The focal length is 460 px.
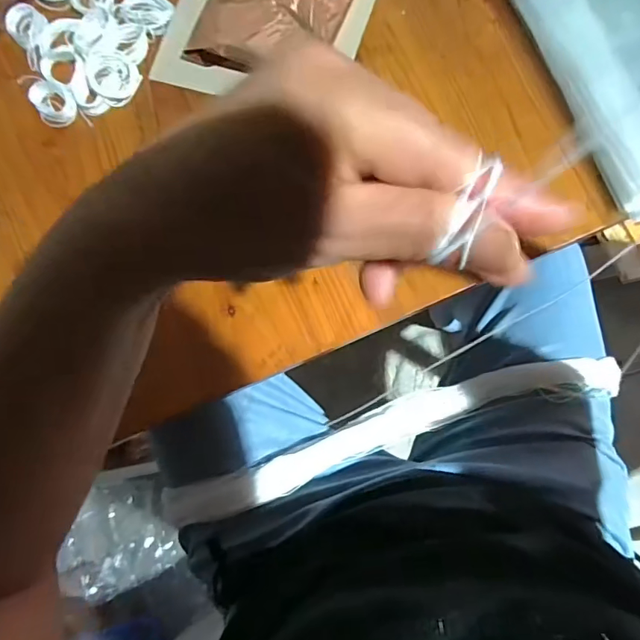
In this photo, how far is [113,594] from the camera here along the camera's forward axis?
1.037 meters

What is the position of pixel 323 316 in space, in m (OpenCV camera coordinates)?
(0.002, -0.002, 0.341)

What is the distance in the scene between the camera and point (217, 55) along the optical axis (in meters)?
0.365

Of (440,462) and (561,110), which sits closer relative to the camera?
(561,110)

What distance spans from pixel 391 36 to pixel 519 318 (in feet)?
1.018

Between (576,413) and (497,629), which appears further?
(576,413)

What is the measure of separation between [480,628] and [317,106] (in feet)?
0.855

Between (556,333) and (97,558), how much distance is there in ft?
3.734

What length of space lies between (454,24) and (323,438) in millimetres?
377

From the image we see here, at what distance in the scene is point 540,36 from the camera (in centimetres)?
33.0

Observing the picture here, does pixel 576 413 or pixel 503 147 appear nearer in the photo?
pixel 503 147

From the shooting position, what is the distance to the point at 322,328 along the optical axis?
34.0cm

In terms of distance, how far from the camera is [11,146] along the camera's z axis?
0.385m

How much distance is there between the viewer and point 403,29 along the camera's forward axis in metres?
0.367

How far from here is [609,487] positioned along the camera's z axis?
1.418ft

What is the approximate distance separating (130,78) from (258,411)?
1.013 feet

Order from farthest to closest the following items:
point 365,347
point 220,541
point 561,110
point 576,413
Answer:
1. point 365,347
2. point 576,413
3. point 220,541
4. point 561,110

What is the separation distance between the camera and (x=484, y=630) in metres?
0.237

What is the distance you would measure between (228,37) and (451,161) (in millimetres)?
318

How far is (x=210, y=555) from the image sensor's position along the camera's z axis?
1.390ft

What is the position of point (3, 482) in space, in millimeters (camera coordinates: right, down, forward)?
(-131, 67, 189)

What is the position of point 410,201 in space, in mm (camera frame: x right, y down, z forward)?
(26, -34, 130)

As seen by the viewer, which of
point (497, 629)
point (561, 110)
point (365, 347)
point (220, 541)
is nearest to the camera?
point (497, 629)
